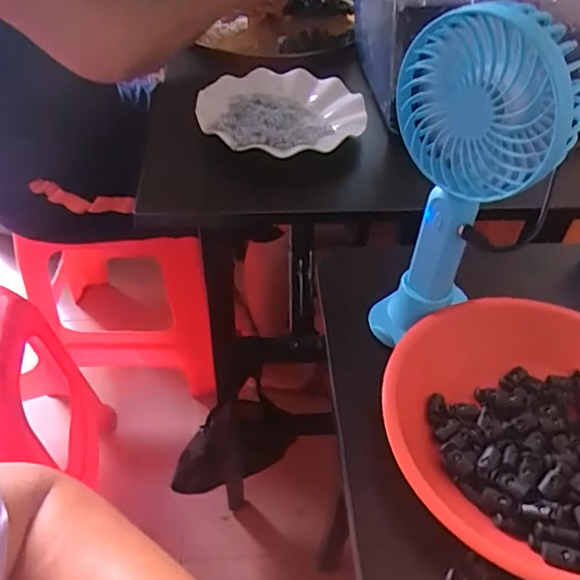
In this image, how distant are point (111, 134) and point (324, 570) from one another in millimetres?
820

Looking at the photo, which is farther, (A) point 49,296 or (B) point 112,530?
(A) point 49,296

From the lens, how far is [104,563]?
0.882ft

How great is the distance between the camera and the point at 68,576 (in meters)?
0.261

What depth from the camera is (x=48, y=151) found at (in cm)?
77.5

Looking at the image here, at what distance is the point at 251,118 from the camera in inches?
21.98

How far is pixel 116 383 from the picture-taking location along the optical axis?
1.200 m

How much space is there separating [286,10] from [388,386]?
2.408 feet

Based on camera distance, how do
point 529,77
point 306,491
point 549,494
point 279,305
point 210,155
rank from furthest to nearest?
point 279,305 → point 306,491 → point 210,155 → point 549,494 → point 529,77

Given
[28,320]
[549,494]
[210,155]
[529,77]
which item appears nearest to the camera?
[529,77]

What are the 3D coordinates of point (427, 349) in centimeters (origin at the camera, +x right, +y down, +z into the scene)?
(9.5, 4.1, 37.6)

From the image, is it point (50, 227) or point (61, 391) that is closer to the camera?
point (50, 227)

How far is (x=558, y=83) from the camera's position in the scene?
10.19 inches

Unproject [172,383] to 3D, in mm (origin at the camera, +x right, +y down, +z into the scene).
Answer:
(-260, 207, 1211)

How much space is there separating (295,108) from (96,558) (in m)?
0.513

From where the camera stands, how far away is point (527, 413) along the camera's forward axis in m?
0.345

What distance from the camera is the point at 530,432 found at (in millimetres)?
334

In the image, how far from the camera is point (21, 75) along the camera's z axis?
673 mm

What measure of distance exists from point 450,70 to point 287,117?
1.089ft

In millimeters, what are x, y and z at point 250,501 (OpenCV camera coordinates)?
(-81, 430, 1108)

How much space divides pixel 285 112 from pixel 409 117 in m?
0.320

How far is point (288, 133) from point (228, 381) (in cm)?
35.2
